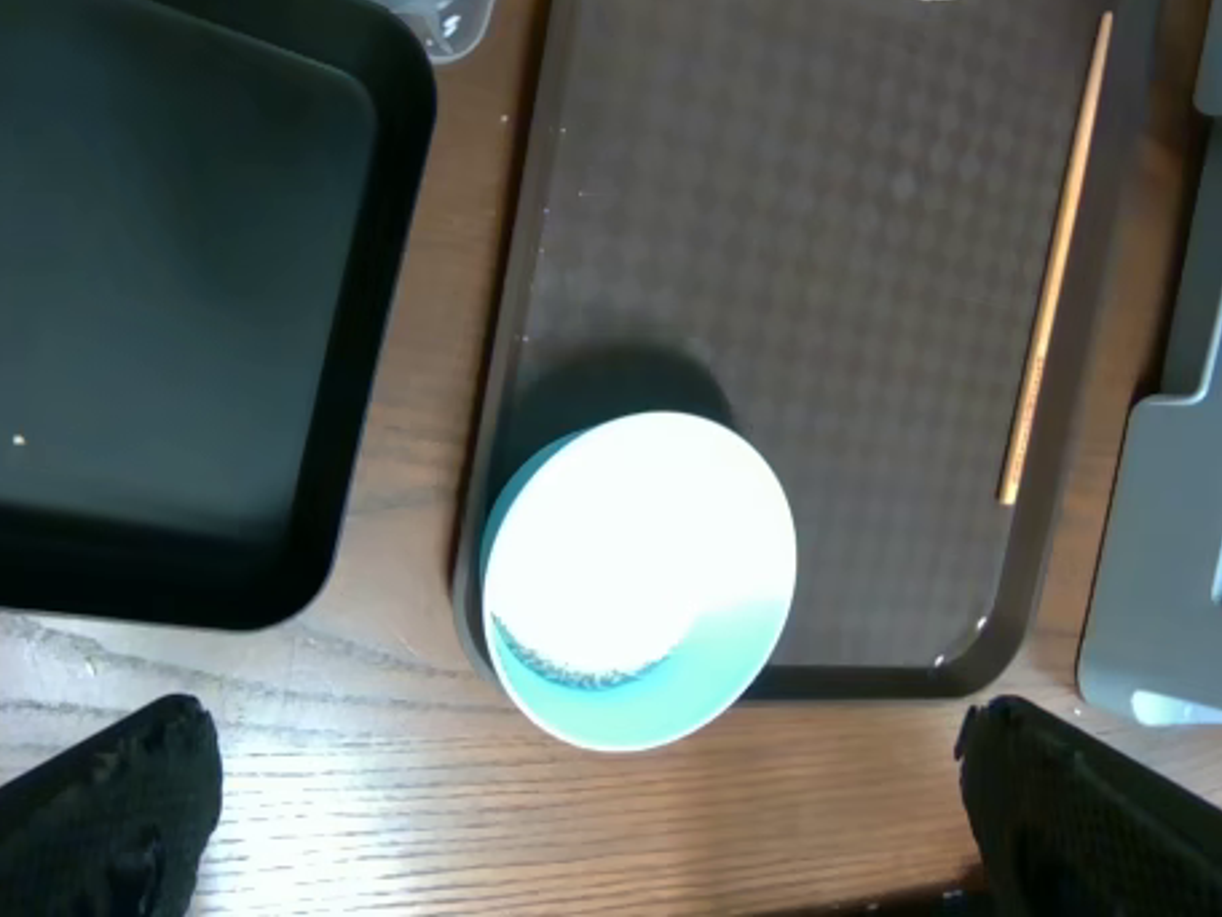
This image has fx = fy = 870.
Compared with the black tray at (x=79, y=148), is the white bowl at (x=639, y=545) further right or left in the photo? Return JSON.
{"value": "right"}

Vertically in the image, from the black tray at (x=79, y=148) to the white bowl at (x=639, y=545): up or down? Return JSON.
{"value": "down"}

is the white bowl at (x=639, y=545) less than 200 millimeters across
Return JSON.
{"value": true}

